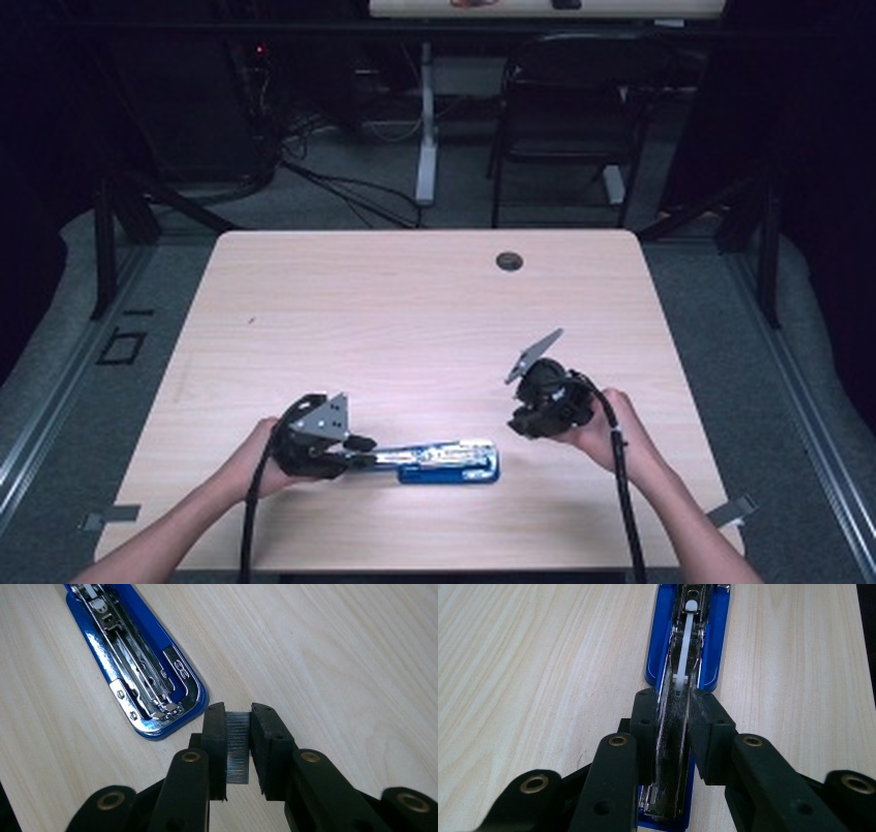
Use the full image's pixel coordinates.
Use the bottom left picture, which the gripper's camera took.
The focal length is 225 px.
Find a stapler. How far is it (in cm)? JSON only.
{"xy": [136, 662], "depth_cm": 15.5}
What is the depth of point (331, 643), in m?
0.169
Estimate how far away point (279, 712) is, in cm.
16.3
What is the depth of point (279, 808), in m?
0.154
